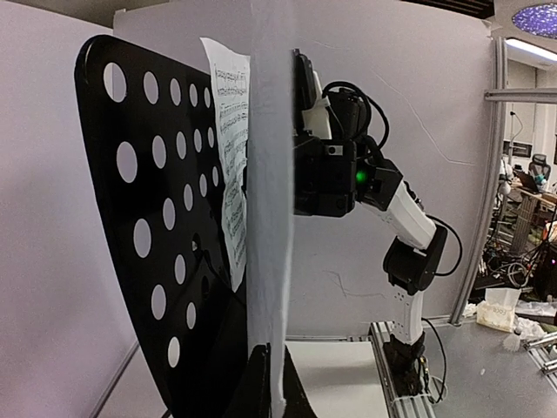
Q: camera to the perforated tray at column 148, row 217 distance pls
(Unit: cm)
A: 16.6
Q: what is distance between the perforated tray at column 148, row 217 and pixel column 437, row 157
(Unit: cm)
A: 74.0
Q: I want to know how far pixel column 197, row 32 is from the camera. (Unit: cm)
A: 63.7
